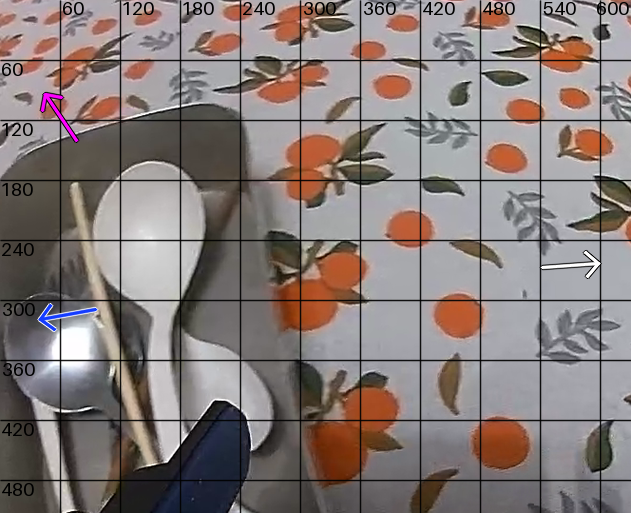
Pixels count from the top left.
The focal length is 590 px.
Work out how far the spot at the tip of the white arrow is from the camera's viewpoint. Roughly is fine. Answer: 24 cm
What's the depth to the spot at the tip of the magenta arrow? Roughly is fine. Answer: 37 cm
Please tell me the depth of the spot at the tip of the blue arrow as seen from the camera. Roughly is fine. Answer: 22 cm
